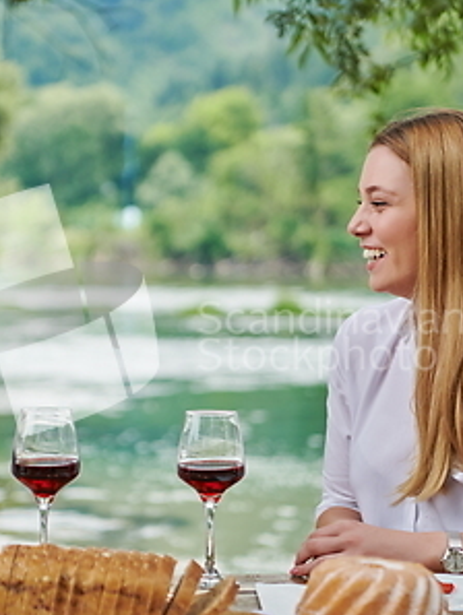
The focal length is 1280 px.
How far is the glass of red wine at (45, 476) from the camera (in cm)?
180.6
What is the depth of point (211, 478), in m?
1.809
